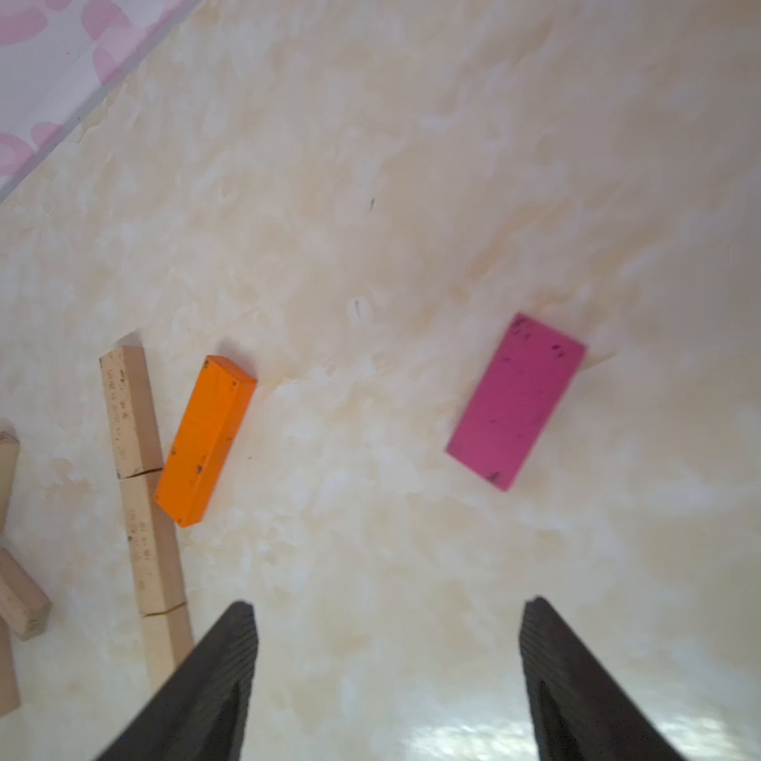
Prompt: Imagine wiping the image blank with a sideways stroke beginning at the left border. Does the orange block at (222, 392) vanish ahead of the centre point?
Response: Yes.

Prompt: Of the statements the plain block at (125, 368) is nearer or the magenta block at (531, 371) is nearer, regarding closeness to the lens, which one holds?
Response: The magenta block is nearer.

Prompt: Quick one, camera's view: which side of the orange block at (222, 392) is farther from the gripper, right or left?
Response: Left.

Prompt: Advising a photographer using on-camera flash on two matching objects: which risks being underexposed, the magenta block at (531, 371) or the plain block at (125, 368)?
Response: The plain block.

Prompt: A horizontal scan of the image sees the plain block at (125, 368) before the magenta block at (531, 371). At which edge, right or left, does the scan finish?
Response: Right.

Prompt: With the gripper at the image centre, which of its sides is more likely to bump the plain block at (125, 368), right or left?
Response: Left.

